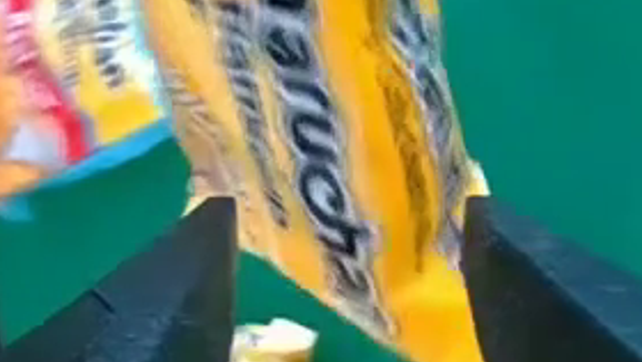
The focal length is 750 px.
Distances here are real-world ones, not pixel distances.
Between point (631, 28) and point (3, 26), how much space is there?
0.873ft

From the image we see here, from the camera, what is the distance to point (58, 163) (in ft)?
1.034

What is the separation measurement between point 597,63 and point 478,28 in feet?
0.137

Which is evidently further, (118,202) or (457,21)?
(118,202)

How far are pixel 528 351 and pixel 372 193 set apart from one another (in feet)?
0.106

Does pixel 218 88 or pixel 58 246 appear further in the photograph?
pixel 58 246

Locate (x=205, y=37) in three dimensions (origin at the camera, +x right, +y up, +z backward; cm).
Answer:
(-1.8, 2.2, -11.4)

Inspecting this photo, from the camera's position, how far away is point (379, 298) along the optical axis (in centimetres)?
11.5

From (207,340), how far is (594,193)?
179 millimetres

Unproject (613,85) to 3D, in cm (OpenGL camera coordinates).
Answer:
(9.1, 3.0, -23.3)

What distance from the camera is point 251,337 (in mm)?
246

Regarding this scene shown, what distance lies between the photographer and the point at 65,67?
0.314 meters

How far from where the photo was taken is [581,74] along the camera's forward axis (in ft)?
0.783

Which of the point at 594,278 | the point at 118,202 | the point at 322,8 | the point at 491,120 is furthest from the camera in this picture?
the point at 118,202

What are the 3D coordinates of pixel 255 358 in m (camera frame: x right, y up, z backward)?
(-0.021, -0.055, -0.240)

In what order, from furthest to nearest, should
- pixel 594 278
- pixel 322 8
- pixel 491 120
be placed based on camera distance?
pixel 491 120 → pixel 322 8 → pixel 594 278

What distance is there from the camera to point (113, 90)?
301 millimetres

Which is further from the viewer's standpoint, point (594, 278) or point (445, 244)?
point (445, 244)

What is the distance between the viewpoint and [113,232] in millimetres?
327

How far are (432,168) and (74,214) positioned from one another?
0.265 metres

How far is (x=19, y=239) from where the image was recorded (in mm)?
357

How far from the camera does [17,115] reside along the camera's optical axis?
0.327 metres

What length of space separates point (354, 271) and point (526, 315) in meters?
0.032
